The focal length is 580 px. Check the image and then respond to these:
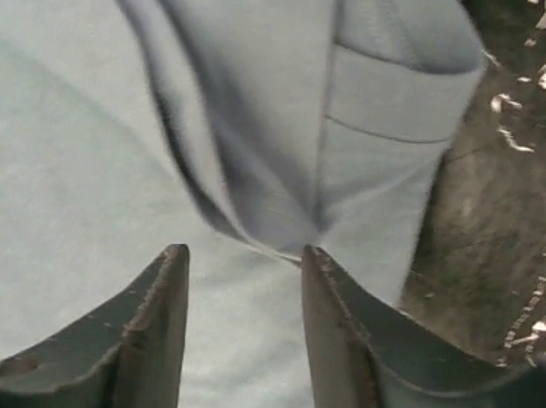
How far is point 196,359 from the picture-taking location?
0.252 m

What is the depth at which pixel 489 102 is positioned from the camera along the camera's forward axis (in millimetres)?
211

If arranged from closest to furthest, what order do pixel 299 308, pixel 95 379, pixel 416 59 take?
1. pixel 95 379
2. pixel 416 59
3. pixel 299 308

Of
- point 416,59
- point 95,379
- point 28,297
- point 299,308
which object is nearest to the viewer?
point 95,379

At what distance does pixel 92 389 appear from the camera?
0.064 m

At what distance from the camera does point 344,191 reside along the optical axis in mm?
226

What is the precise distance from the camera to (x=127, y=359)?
3.19 inches

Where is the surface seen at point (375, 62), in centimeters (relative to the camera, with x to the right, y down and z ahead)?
(3.8, -5.2, 21.4)

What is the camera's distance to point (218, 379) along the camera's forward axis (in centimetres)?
25.3

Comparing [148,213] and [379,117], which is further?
[148,213]

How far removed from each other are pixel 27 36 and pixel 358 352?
209 mm

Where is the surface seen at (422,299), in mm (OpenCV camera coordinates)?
(58, 37, 230)

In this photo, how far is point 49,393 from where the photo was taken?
0.171 feet

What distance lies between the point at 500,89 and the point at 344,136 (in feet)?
0.191

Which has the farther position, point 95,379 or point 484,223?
point 484,223

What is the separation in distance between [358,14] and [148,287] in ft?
0.465

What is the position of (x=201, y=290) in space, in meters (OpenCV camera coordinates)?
(-0.030, 0.036, 0.245)

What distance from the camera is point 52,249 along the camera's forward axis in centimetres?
25.3

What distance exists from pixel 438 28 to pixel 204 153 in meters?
0.097

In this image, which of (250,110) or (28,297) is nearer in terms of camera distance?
(250,110)

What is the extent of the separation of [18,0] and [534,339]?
9.67 inches

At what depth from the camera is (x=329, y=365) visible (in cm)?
10.6
